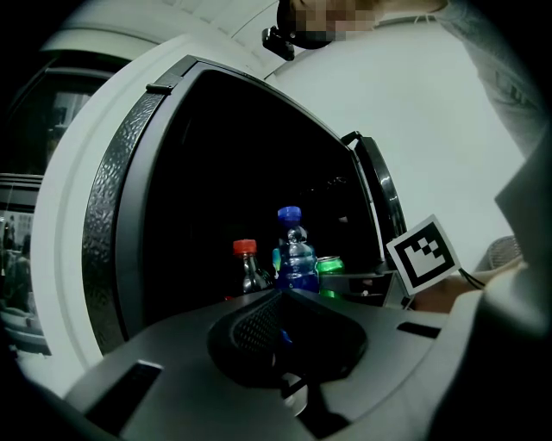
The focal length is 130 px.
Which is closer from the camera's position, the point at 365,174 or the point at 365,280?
the point at 365,280

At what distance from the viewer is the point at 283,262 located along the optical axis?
17.8cm

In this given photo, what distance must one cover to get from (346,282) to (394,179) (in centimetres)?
65.7

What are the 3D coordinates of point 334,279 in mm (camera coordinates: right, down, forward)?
(82, 87, 173)

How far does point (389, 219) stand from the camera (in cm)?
19.9

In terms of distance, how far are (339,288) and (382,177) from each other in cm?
22.7

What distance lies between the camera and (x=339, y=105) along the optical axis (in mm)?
662

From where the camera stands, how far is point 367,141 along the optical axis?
0.238 meters

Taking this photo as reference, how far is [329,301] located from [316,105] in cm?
113.9

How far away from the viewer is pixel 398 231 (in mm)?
190

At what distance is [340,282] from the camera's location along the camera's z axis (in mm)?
165

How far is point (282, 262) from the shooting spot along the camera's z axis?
0.179 meters

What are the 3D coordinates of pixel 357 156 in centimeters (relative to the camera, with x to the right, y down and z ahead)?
(18.5, -15.0, 25.7)

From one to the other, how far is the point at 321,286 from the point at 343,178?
23.0cm

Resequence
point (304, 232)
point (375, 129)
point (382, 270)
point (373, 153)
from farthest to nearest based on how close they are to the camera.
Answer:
point (375, 129)
point (373, 153)
point (304, 232)
point (382, 270)

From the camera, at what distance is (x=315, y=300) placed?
0.254ft
